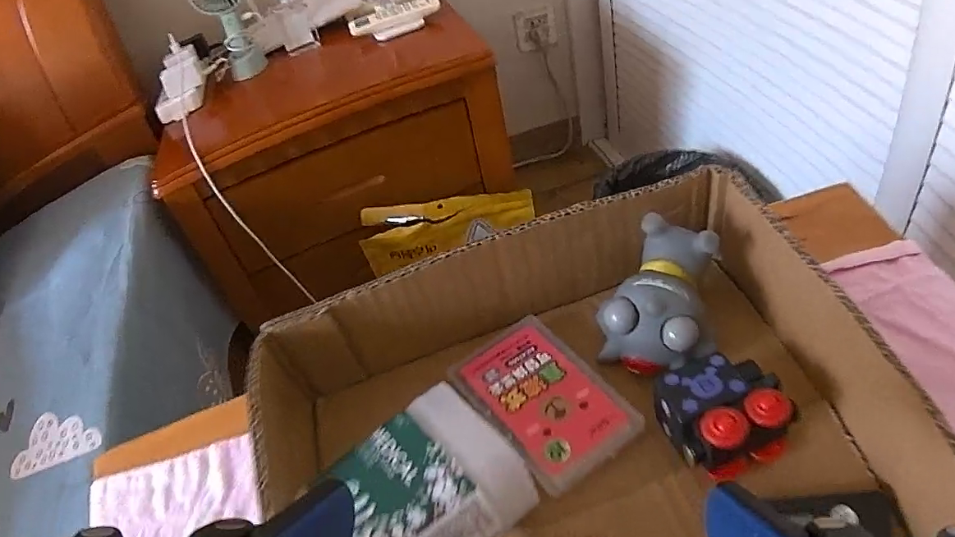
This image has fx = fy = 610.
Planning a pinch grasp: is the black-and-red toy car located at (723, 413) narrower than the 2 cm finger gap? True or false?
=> False.
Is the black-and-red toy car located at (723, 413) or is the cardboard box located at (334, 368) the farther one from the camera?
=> I'd go with the cardboard box.
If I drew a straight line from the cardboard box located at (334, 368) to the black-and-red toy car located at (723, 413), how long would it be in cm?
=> Around 19.0 cm, point to point.
